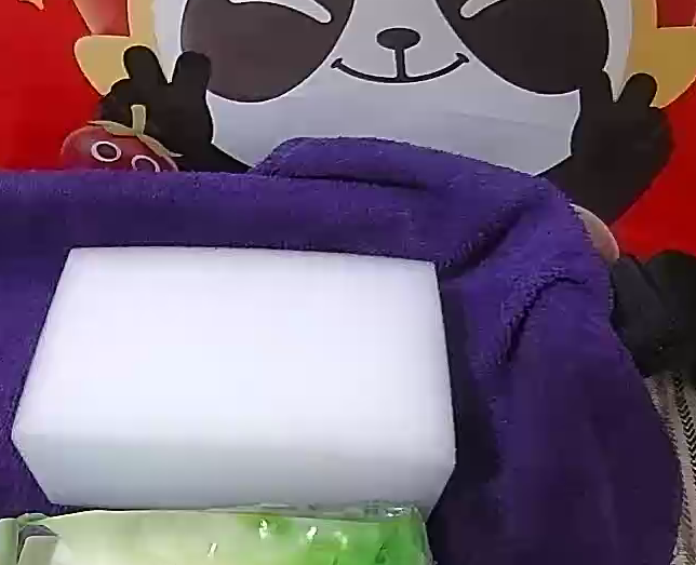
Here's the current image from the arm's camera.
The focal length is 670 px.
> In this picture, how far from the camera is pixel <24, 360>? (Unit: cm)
Around 14.9cm
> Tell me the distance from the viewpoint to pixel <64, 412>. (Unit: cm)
Around 10.8cm
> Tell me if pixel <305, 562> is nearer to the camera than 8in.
Yes
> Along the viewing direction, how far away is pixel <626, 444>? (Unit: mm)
Around 118mm
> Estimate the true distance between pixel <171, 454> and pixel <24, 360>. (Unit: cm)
Around 6.4cm
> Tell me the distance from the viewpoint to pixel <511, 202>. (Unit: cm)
Around 14.7cm
